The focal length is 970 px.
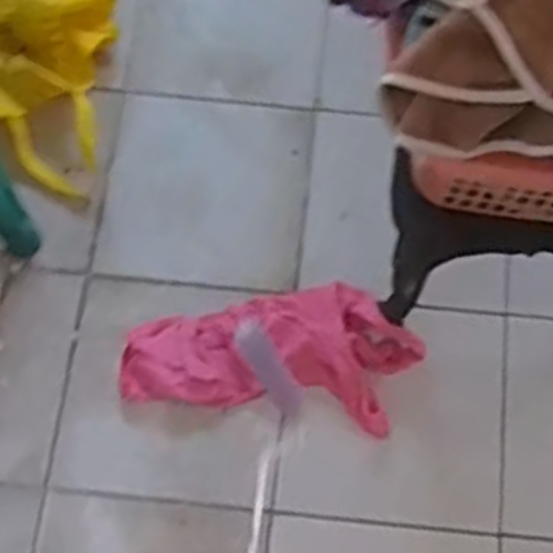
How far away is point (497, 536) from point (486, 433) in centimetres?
13.7

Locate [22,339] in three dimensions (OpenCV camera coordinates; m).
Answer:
(-0.371, 0.092, 1.442)

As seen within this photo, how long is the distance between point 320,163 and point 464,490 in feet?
1.75

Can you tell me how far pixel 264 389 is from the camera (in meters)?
1.38

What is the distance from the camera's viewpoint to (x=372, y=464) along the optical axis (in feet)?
4.52

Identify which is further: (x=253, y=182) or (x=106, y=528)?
(x=253, y=182)

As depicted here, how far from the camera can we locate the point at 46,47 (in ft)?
4.96

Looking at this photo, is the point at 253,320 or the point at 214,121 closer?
the point at 253,320

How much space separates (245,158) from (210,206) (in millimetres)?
101

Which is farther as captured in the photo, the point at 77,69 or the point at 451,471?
the point at 77,69

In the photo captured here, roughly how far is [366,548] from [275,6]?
888 millimetres

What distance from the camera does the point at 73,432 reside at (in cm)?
139.6

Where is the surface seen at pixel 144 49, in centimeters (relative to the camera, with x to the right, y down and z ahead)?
(-22.3, -38.5, 163.2)

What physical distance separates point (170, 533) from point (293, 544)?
0.566ft

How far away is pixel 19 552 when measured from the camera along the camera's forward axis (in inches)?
53.07

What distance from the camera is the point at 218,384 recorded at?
4.491 feet

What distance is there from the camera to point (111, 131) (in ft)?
5.16

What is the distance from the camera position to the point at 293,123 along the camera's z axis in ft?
5.25

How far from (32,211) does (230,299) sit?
1.155 ft

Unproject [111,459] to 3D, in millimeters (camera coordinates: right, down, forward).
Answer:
(-231, 255, 1387)

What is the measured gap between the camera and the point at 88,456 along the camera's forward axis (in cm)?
138.7
